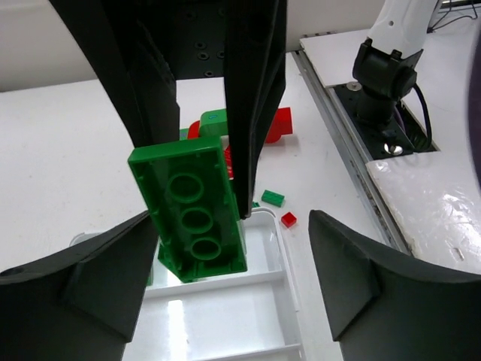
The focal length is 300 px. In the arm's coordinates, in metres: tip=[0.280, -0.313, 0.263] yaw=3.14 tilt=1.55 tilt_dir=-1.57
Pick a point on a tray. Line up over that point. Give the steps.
Tray: pixel (237, 316)
Spot straight below the gripper: (231, 216)
Offset right in the image ≈ -0.019 m, after correcting for the viewing angle (in raw pixels, the point is right of the landing spot)
Offset up in the image ≈ 0.011 m, after correcting for the viewing angle (in raw pixels, the point is below the landing spot)
Image right, in the arm's axes = (cos(yaw), sin(yaw)) = (cos(3.14), sin(3.14)) = (-1.000, 0.002)
Image up, in the arm's axes = (-sin(yaw), cos(yaw)) = (-0.002, -1.000)
Move = offset right × image right + offset up × image up = -0.019 × (-1.000, 0.002) + 0.011 × (-0.002, -1.000) = (0.019, -0.011) m
New position = tip + move = (0.280, -0.313) + (0.019, -0.011) = (0.299, -0.324) m
Length of the move = √(0.019² + (-0.011)²) = 0.022 m
Lined up before moving (within 0.02 m)? 0.022 ≥ 0.02, so no
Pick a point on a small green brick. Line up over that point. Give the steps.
Small green brick: pixel (273, 198)
Spot straight below the gripper: (231, 216)
Offset right in the image ≈ 0.034 m
Offset up in the image ≈ 0.174 m
Image right, in the arm's axes = (cos(yaw), sin(yaw)) = (cos(3.14), sin(3.14)) = (-1.000, 0.002)
Image up, in the arm's axes = (-sin(yaw), cos(yaw)) = (-0.002, -1.000)
Move = offset right × image right + offset up × image up = 0.034 × (-1.000, 0.002) + 0.174 × (-0.002, -1.000) = (-0.034, -0.174) m
New position = tip + move = (0.280, -0.313) + (-0.034, -0.174) = (0.246, -0.487) m
Length of the move = √((-0.034)² + (-0.174)²) = 0.177 m
Lined up before moving (within 0.02 m)? 0.177 ≥ 0.02, so no
